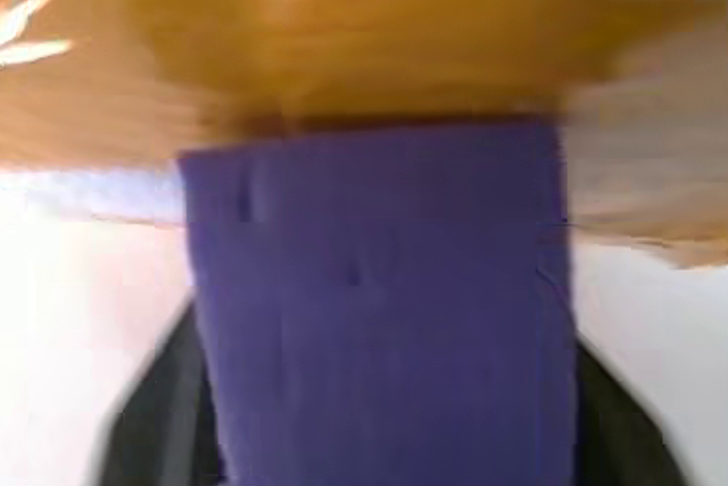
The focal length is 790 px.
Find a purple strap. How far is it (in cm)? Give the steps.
Position in the image: (385, 318)
Edge pixels: (218, 412), (574, 383)
Size in pixels = √((574 - 218)² + (412 - 383)²) = 357 px
Physical size ≈ 2.6 cm
Depth = focal length × physical size / size in pixels = 790 × 2.6 / 357 = 5.8 cm
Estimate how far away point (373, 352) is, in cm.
5.5
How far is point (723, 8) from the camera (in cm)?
5.0
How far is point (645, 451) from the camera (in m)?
0.066
